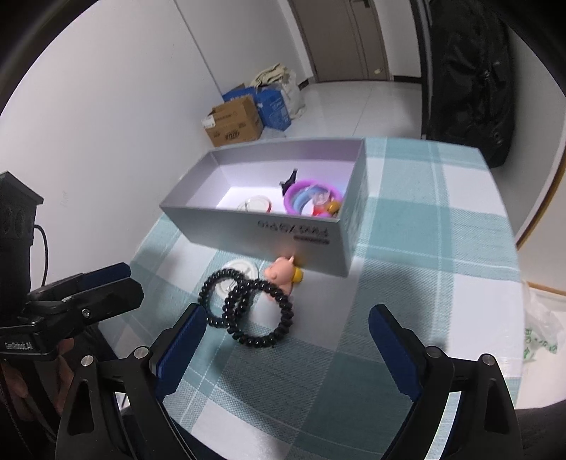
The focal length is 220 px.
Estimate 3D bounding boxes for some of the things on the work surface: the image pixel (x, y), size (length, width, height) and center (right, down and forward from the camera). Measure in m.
1. pink pig figurine: [282, 273], [0.023, 0.018, 0.020], [0.002, 0.034, 0.162] m

